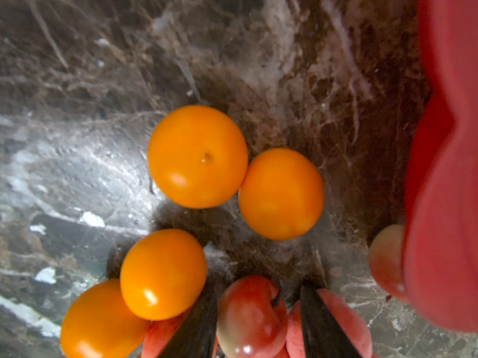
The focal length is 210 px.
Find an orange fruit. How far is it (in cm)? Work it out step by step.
Pixel: (198, 156)
Endpoints: (149, 145), (246, 169)
Size in pixels = √((246 - 149)² + (169 - 145)²) = 100 px
True size ≈ 3.0 cm
Distance = focal length · true size / size in pixels = 210 · 3.0 / 100 = 6.3 cm
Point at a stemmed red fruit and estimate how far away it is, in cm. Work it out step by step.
Pixel: (251, 327)
Endpoints: (217, 319), (287, 323)
Size in pixels = √((287 - 217)² + (323 - 319)²) = 70 px
True size ≈ 3.0 cm
Distance = focal length · true size / size in pixels = 210 · 3.0 / 70 = 9.0 cm
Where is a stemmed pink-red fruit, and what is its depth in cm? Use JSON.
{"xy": [384, 257], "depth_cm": 10.1}
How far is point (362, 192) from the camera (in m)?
0.107
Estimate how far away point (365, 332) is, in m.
0.100
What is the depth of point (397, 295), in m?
0.099
